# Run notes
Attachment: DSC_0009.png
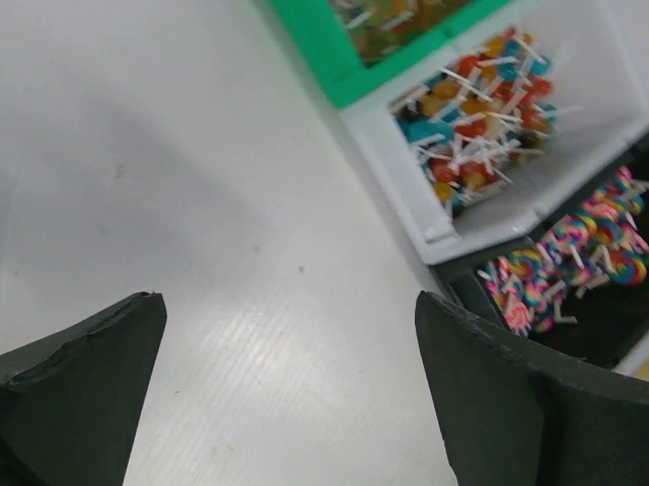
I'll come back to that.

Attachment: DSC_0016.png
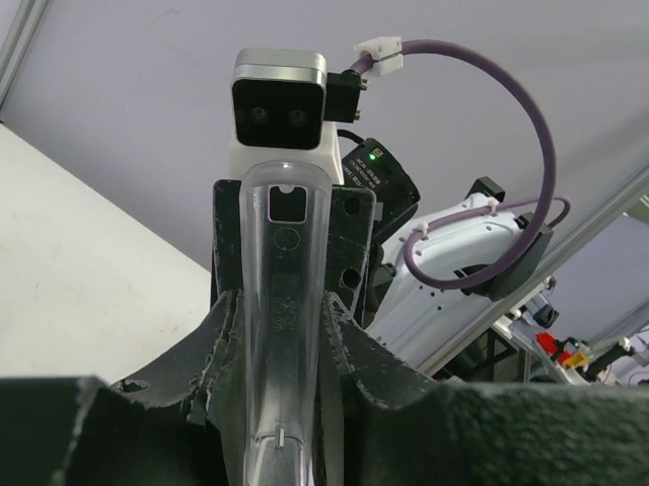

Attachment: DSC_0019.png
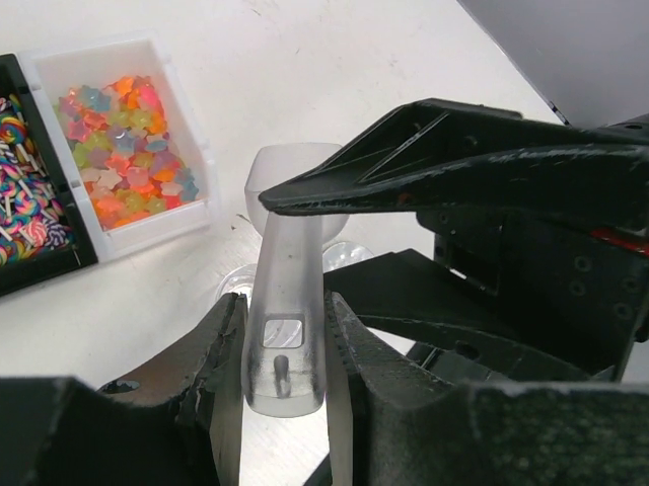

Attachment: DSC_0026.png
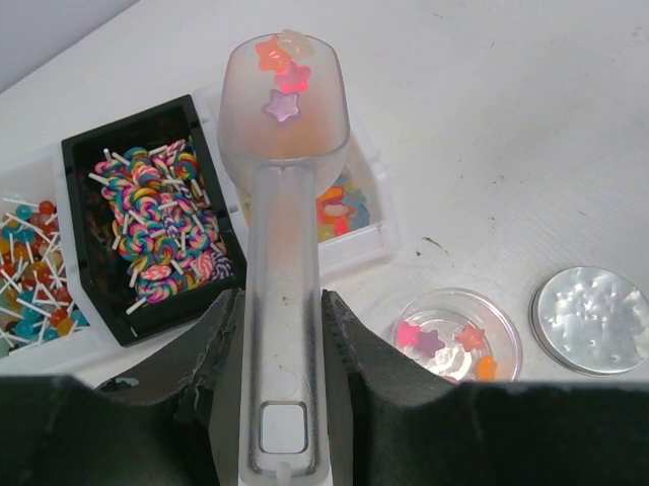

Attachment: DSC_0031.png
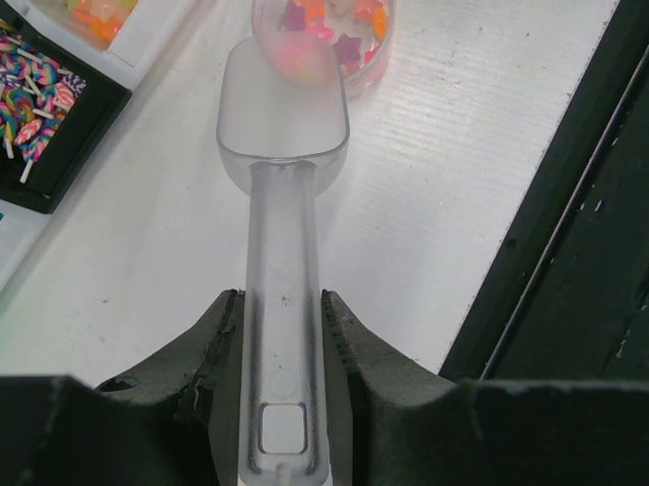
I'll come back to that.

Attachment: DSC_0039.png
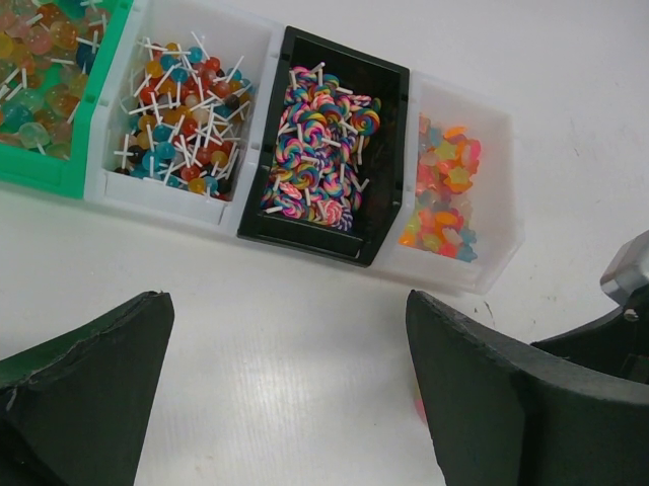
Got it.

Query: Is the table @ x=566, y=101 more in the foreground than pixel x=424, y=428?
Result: no
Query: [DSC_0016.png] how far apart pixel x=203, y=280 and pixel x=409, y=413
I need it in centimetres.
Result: 81.0
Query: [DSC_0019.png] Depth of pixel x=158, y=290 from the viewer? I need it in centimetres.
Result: 41.7
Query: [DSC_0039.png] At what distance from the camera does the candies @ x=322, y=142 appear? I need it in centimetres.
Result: 41.1
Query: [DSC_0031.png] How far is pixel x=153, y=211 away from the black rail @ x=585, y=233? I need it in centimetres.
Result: 31.7
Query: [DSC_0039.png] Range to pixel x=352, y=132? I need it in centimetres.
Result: 41.7
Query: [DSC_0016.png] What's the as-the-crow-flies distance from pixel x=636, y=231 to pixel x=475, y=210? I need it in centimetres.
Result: 275.1
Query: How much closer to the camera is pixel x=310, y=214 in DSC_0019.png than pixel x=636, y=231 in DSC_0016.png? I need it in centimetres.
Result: 249.9
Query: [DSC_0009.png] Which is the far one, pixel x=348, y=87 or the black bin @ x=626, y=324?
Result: black bin @ x=626, y=324
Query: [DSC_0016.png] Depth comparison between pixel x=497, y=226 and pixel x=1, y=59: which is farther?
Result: pixel x=1, y=59
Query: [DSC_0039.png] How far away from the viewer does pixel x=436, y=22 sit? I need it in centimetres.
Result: 56.3
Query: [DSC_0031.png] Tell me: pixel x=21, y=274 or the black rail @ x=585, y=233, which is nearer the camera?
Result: black rail @ x=585, y=233
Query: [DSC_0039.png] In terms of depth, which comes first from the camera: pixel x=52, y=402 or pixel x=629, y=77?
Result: pixel x=52, y=402
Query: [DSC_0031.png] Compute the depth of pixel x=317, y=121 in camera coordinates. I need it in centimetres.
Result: 18.7
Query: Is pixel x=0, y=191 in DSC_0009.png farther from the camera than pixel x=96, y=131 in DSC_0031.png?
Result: no
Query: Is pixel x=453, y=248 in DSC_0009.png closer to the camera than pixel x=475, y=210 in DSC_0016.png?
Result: yes
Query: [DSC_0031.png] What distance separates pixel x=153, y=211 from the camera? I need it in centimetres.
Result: 34.8
